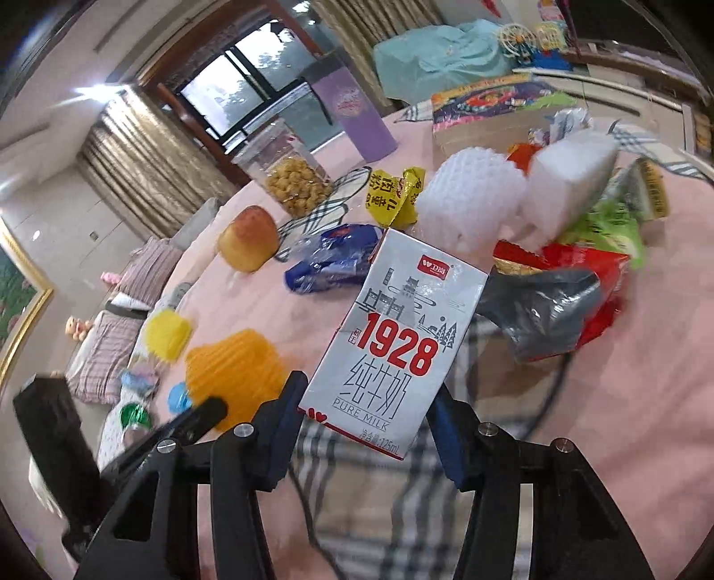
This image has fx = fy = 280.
How far back from the lens is pixel (309, 530)? (Unit: centimetres) Reply in plain English. Answer: The depth is 11.8 cm.
what is distance of pixel (258, 219) to the camera
(Unit: centimetres) Reply in plain English. Answer: Looks like 33.5 cm.
What's farther from the viewpoint: pixel (364, 469) or pixel (282, 78)? Reply in plain English. Answer: That would be pixel (282, 78).
Is distance camera to pixel (363, 122) smaller than 10 cm? Answer: No.
depth of pixel (162, 314)
(Unit: centimetres) Reply in plain English. Answer: Close to 37.9 cm.
Find out if pixel (305, 109) is farther than 700 cm from the camera Answer: No.
